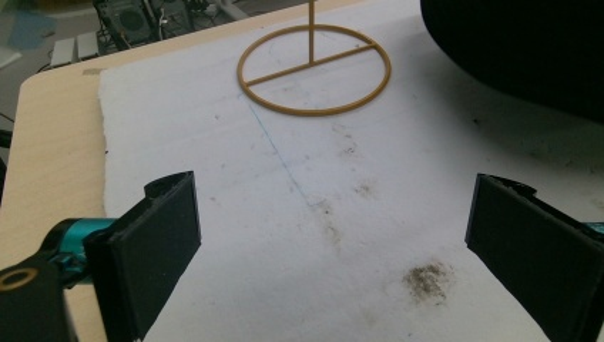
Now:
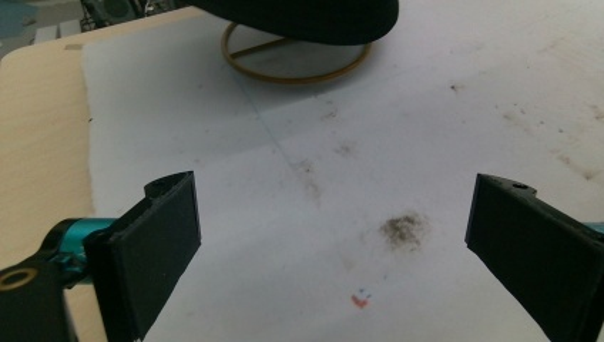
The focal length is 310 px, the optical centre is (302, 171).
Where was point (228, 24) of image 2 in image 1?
[244, 50]
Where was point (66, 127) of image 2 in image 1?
[82, 157]
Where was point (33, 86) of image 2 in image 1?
[51, 112]
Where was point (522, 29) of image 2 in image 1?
hidden
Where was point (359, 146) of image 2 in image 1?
[379, 185]
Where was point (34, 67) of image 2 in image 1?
[53, 93]
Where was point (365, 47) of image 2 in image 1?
[385, 78]
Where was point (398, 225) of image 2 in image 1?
[422, 276]
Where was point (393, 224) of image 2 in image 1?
[417, 274]
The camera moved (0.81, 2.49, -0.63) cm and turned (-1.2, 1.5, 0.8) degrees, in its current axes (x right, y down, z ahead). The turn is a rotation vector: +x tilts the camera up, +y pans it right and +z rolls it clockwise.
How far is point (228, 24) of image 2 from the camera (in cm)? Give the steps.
Same point in image 1: (244, 50)
Lens distortion: small
With the camera's turn undone = (244, 50) rotated by (1.2, -1.5, -0.8) degrees = (233, 43)
Disparity in y = 43 - 24 = 19 px
Pixels from centre = 43 - 171 = -128 px
Depth = (focal length * move down - pixels from centre * move ahead) / disparity = (310 * 2.49 - (-128) * (-0.63)) / 19 = (771.9 - 80.64) / 19 = 691.26 / 19 = 36.4 cm
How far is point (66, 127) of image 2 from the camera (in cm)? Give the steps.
Same point in image 1: (82, 157)
Lens distortion: small
With the camera's turn undone = (82, 157) rotated by (1.2, -1.5, -0.8) degrees = (69, 153)
Disparity in y = 153 - 127 = 26 px
Pixels from centre = 153 - 171 = -18 px
Depth = (focal length * move down - pixels from centre * move ahead) / disparity = (310 * 2.49 - (-18) * (-0.63)) / 26 = (771.9 - 11.34) / 26 = 760.56 / 26 = 29.3 cm
